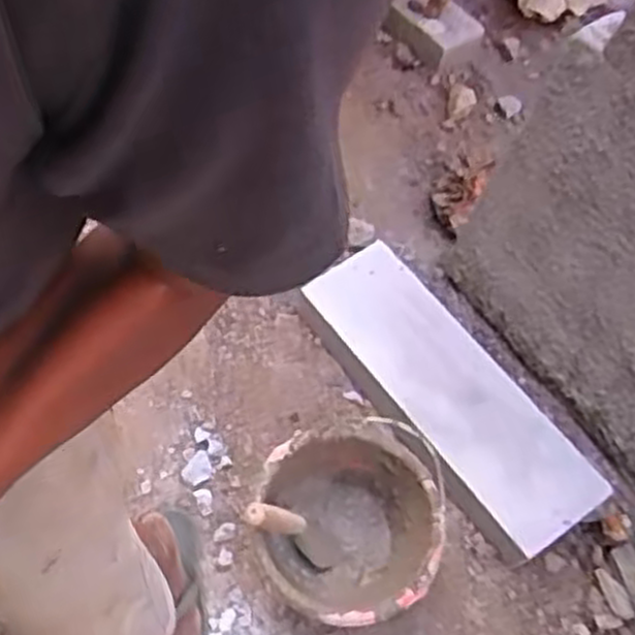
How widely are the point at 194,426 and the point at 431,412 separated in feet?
1.303

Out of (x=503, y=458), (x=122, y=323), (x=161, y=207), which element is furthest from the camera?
(x=503, y=458)

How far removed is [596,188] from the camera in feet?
4.022

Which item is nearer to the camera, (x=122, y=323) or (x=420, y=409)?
(x=122, y=323)

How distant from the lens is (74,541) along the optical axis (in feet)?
1.896

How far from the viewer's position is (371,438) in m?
1.251

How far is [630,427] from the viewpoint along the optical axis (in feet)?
4.571

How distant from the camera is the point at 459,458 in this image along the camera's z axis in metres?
1.364

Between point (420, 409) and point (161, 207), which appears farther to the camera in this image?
point (420, 409)

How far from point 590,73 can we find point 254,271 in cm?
99.6

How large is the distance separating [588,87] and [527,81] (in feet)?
2.150

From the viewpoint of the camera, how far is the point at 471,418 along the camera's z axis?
1.390m

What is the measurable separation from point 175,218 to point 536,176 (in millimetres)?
1148

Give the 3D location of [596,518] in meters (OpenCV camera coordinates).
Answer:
(0.440, 0.329, 1.424)

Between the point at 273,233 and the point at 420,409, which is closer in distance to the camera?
the point at 273,233

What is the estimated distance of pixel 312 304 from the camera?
1482mm

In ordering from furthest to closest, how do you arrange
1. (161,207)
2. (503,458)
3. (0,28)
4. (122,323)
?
(503,458) → (122,323) → (161,207) → (0,28)

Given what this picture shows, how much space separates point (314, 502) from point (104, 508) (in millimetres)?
765

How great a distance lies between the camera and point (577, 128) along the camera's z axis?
47.55 inches

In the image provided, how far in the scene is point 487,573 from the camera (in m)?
1.355

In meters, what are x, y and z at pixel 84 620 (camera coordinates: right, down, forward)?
(-0.199, 0.257, 0.664)

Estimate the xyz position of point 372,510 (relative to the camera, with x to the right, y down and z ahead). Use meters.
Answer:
(0.074, 0.294, 1.267)

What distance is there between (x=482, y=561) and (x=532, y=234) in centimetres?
52.7
